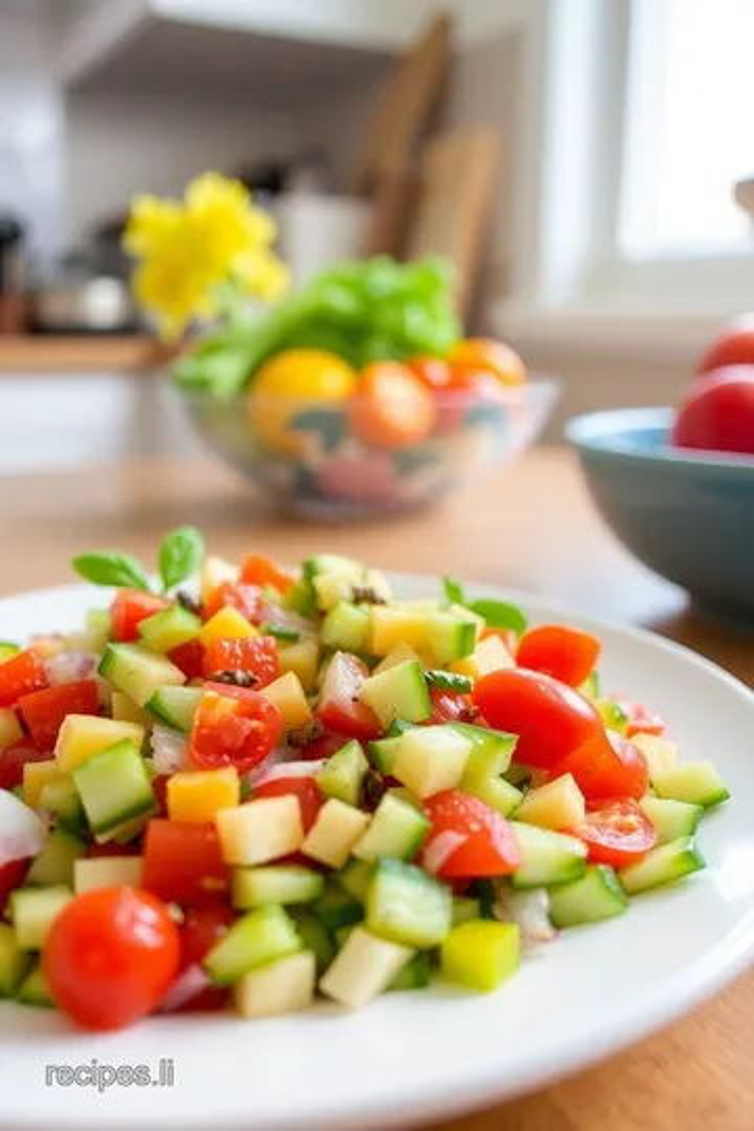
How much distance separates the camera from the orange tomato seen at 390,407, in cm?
Maybe 109.7 cm.

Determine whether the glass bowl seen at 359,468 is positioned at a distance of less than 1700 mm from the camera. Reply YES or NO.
YES

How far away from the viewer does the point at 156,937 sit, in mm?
That's 576 mm.

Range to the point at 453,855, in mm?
Close to 606 mm.

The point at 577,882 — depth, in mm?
Roughly 611 mm.

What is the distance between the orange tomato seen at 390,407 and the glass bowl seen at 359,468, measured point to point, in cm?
Roughly 5.2 cm in a straight line.

